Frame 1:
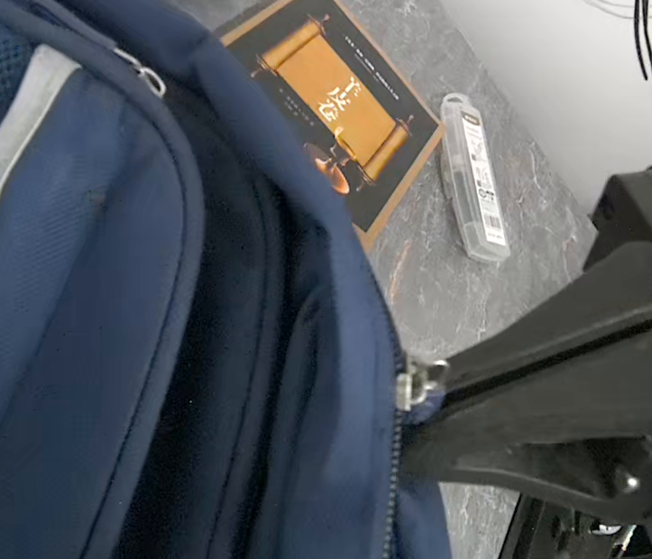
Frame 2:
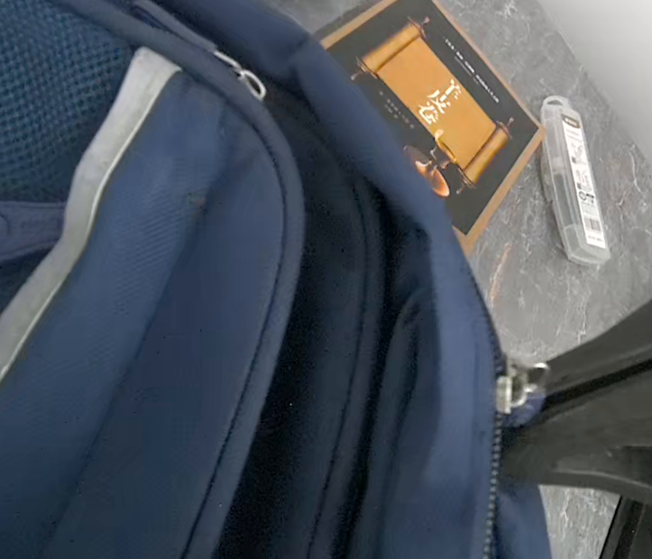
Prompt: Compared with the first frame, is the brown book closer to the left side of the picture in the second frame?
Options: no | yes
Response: no

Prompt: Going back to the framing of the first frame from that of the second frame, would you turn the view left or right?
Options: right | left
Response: right

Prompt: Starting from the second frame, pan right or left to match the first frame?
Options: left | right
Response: right

